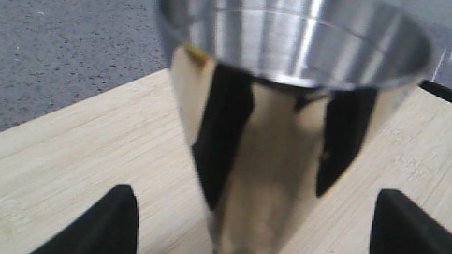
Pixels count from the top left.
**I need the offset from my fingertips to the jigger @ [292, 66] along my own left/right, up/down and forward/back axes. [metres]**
right 0.008 m, up 0.041 m and back 0.002 m

